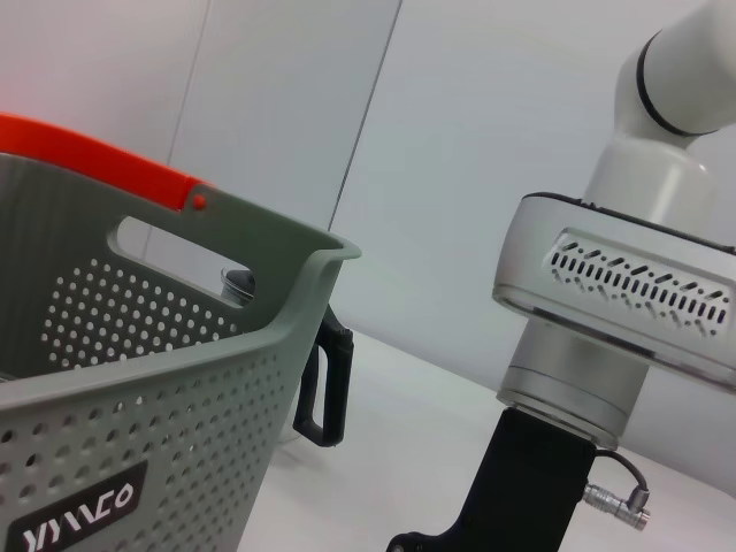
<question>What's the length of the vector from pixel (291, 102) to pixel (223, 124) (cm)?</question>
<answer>Roughly 11.8 centimetres.</answer>
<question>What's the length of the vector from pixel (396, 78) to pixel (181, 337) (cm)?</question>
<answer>Roughly 56.2 centimetres.</answer>
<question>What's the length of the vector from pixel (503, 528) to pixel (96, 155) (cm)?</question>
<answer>Roughly 32.4 centimetres.</answer>
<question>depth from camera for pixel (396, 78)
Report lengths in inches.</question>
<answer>Approximately 35.0 inches.</answer>
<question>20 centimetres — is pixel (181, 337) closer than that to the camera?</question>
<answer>no</answer>
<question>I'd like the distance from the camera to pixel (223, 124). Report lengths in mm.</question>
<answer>656 millimetres or so.</answer>
